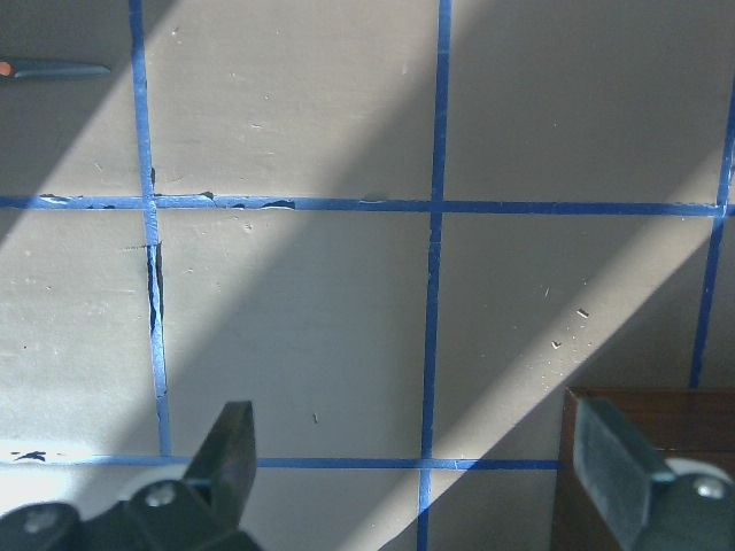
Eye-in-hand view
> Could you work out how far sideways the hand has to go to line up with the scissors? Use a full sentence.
For the fingers to line up with the scissors, the hand should shift 30.2 centimeters to the left.
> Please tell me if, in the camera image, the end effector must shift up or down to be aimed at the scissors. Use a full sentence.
In the wrist camera frame, the gripper points at the scissors by going up.
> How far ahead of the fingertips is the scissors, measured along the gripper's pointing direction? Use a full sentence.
The fingertips would draw level with the scissors after a forward move of 28.8 centimeters.
